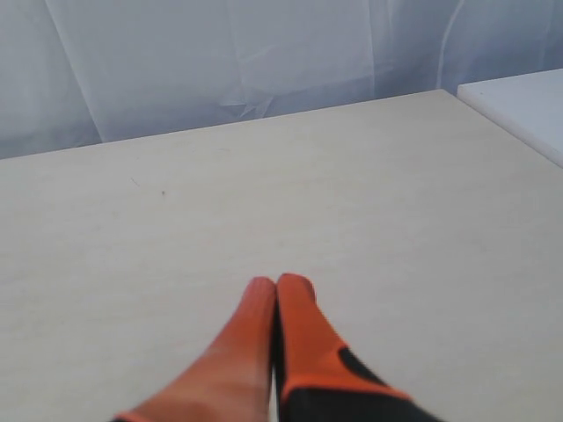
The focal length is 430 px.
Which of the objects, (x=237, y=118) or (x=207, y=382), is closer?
(x=207, y=382)

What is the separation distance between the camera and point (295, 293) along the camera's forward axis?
105mm

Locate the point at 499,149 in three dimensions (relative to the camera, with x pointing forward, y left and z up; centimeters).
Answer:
(51.8, -25.9, 5.2)

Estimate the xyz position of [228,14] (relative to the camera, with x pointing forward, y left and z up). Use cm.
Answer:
(62.0, 7.4, 25.3)

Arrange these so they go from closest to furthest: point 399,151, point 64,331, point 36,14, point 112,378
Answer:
1. point 112,378
2. point 64,331
3. point 399,151
4. point 36,14

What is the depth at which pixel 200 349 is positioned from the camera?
1.066 feet

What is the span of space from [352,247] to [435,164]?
17.4cm

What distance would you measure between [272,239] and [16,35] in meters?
0.467

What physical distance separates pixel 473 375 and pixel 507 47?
0.619 m

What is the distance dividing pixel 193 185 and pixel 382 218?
229 mm

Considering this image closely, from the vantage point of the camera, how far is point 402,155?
1.740 feet

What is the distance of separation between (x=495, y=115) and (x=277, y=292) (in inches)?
22.88

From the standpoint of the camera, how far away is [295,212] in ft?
1.500

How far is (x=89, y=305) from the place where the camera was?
1.230ft

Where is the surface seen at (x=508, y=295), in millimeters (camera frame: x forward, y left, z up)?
(337, -176, -80)

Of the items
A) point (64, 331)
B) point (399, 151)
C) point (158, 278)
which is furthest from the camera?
point (399, 151)

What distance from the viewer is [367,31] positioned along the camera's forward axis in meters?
0.669

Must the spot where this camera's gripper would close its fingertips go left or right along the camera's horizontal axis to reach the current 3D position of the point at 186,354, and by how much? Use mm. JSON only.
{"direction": "left", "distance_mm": 69}

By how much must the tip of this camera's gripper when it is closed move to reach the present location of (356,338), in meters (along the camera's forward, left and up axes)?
(0.198, -0.056, -0.075)

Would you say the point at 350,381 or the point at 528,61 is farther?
the point at 528,61

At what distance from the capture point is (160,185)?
53.2 cm

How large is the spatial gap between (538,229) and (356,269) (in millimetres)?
172

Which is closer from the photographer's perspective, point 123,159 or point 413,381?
point 413,381

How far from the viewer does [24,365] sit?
1.081 ft

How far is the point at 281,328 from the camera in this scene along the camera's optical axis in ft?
0.307

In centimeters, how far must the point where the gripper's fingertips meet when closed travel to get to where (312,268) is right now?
26.7

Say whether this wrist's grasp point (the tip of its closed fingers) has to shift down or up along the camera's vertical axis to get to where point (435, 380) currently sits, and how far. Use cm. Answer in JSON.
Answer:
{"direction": "down", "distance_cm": 9.1}
